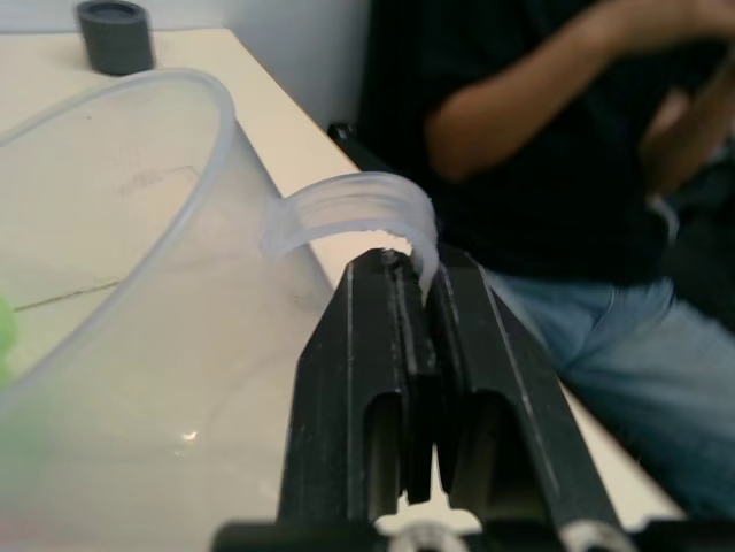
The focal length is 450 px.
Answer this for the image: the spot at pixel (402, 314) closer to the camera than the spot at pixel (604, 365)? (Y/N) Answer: Y
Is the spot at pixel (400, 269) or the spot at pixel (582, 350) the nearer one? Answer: spot at pixel (400, 269)
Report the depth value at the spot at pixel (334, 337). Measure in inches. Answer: 2.5
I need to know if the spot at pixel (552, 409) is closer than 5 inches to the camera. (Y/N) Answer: Y
